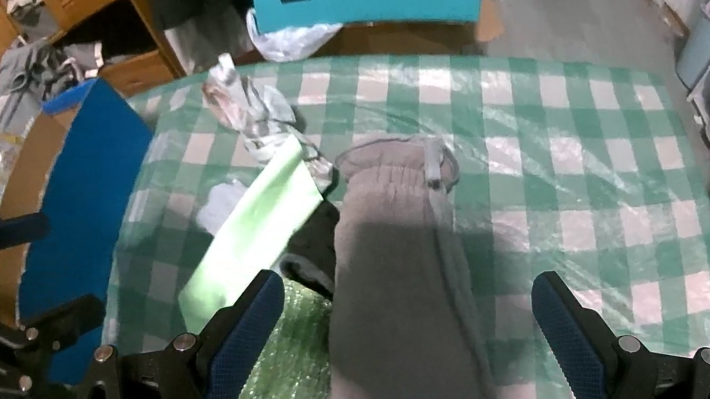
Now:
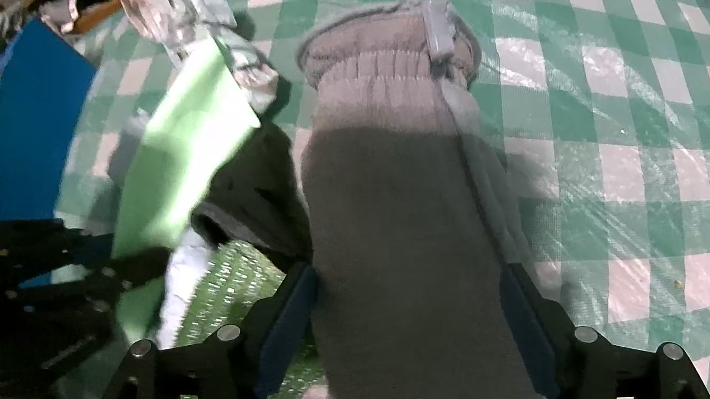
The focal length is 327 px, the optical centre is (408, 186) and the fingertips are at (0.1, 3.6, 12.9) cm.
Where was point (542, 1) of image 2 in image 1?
[520, 104]
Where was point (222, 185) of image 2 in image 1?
[302, 244]
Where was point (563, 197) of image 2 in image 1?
[532, 250]
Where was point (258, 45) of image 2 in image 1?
[311, 139]
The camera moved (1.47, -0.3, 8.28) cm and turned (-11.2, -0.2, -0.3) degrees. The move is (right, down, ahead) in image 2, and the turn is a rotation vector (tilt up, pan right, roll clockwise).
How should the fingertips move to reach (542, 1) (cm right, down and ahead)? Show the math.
Same point in image 1: (520, 104)
Lens distortion: too large to triangulate
Depth ≈ 18.6 cm
Right of the camera ≈ 9.3 cm
Down from the camera ≈ -12.9 cm
Offset = (right, down, depth) − fingertips = (9.3, -12.9, 18.6) − (0.1, 3.6, 12.9) = (9.2, -16.5, 5.7) cm
Would the fingertips close on that exact spot? no
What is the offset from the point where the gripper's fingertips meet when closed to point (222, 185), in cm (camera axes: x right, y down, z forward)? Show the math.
Same point in image 1: (302, 244)
Lens distortion: too large to triangulate
Depth ≈ 13.4 cm
Right of the camera ≈ -8.7 cm
Down from the camera ≈ -0.1 cm
Offset = (right, down, depth) − fingertips = (-8.7, -0.1, 13.4) − (0.1, 3.6, 12.9) = (-8.8, -3.7, 0.5) cm
Would the fingertips close on that exact spot? no
